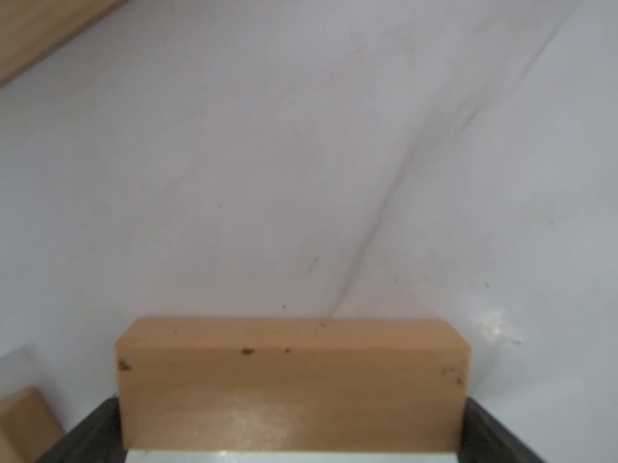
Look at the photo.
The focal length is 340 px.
TCP aim correction toward the held pale block at pixel 290,384: right 0 mm, then up 22 mm
